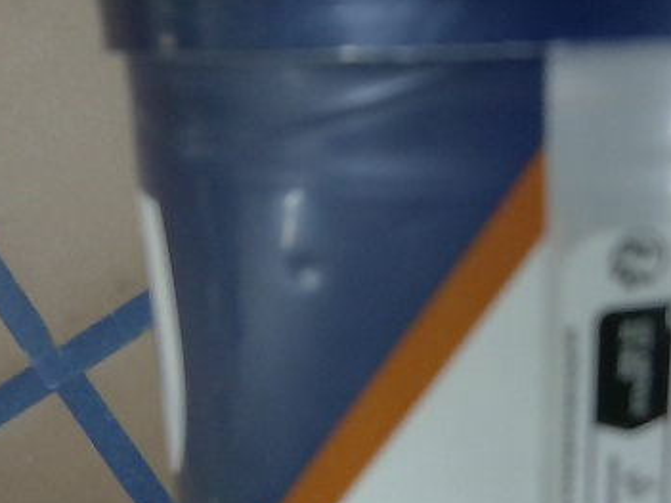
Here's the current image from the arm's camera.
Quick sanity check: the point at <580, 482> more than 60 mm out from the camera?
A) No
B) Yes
B
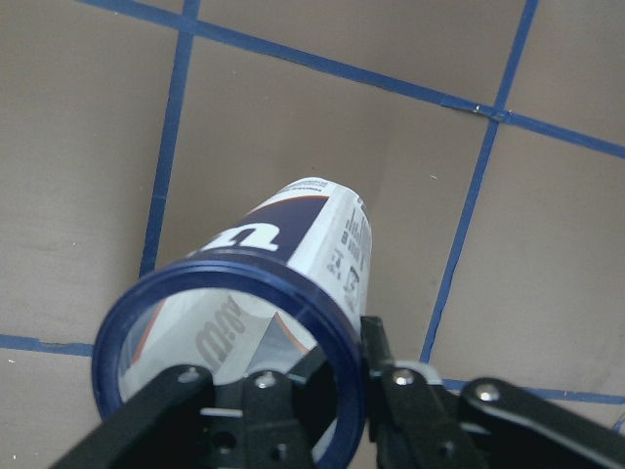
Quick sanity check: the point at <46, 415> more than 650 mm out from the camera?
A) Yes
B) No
B
